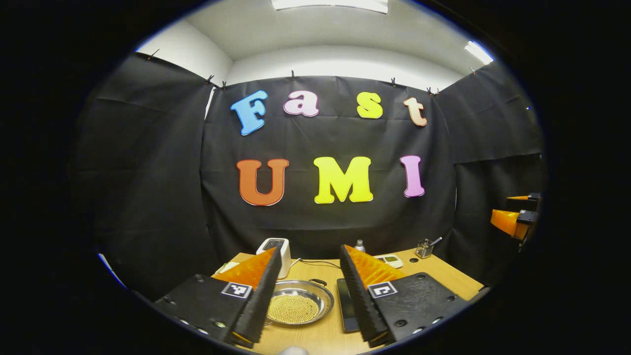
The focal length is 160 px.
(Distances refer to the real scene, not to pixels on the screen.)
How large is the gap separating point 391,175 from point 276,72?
1.362m

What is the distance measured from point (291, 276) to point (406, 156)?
1.031 m

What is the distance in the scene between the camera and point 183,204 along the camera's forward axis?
2.201 feet

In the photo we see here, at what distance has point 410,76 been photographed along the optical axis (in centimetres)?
98.6

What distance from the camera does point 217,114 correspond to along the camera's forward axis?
92.9 centimetres

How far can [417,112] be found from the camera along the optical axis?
2.962ft

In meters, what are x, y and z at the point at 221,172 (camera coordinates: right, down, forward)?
(-0.608, -0.054, 0.902)

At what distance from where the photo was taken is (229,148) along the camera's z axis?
92.9cm

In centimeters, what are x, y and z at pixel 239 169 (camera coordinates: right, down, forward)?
(-48.1, -7.5, 92.5)

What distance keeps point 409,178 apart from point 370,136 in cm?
39.7

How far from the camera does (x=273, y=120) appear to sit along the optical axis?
0.947 meters

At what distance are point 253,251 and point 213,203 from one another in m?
0.438

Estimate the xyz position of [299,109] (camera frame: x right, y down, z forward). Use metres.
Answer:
(-0.103, -0.543, 0.962)

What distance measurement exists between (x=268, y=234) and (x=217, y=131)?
0.875m

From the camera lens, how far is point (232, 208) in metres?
0.884

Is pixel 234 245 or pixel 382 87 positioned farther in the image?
pixel 382 87

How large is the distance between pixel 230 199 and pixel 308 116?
79.1 cm

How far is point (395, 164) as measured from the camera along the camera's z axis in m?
0.924

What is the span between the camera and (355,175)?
93.9cm
